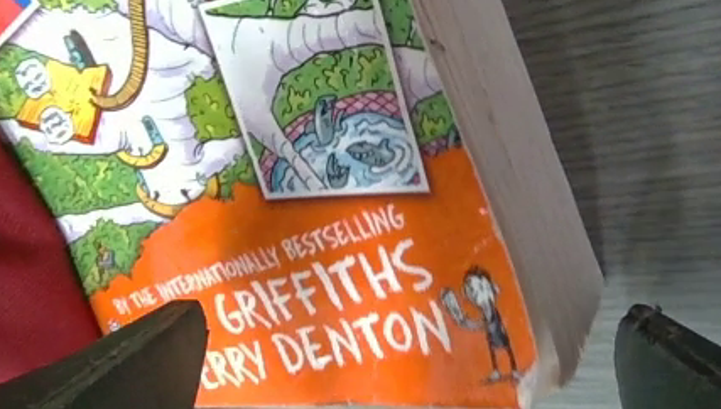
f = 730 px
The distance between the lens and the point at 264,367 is 0.17 m.
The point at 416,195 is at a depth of 0.13 m.
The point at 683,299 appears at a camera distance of 0.15 m.
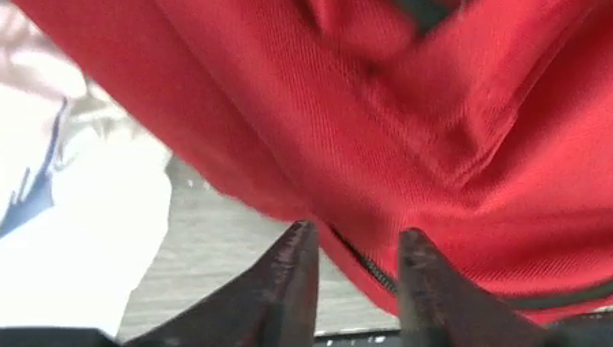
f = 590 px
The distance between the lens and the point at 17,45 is 0.22 m.
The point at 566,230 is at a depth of 0.25 m.
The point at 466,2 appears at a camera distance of 0.19 m.
